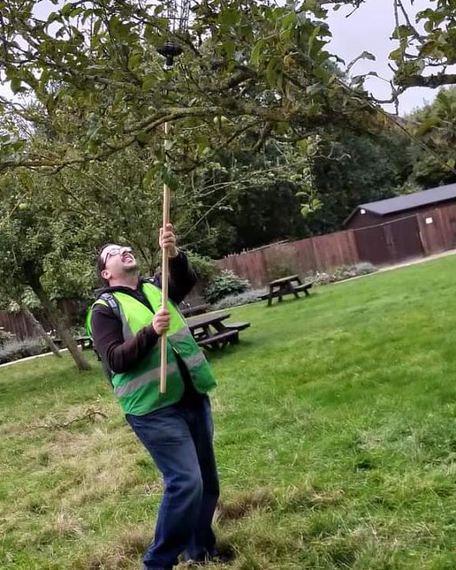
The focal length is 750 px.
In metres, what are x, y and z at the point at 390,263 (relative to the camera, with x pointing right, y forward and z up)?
(6.68, 31.51, 0.89)

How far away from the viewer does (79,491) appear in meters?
6.18

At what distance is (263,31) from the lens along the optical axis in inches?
122

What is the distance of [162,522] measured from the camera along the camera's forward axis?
3.89 m

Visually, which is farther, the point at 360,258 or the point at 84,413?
the point at 360,258

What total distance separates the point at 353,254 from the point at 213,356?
1986 centimetres

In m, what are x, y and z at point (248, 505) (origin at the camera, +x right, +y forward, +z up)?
(0.13, 5.00, -1.45)

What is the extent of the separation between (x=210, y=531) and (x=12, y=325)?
26.9m

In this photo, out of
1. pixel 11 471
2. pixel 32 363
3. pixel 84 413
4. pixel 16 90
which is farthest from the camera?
pixel 32 363

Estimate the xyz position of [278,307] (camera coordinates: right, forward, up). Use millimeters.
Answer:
(1338, 20145, -603)

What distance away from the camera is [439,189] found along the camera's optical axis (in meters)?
38.3

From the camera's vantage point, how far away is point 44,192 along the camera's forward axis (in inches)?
363

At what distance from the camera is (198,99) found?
3.32 meters

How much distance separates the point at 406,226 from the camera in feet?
105

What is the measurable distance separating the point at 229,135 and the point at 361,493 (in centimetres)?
254

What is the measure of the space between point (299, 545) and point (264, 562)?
0.27 meters

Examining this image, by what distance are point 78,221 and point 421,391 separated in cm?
902

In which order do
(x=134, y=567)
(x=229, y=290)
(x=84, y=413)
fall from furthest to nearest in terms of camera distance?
(x=229, y=290) → (x=84, y=413) → (x=134, y=567)

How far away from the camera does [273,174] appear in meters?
13.9

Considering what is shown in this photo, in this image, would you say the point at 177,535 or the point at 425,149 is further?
the point at 177,535

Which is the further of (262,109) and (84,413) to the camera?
(84,413)

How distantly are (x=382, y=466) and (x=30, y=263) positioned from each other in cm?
1158

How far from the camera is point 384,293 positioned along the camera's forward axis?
16.8 m
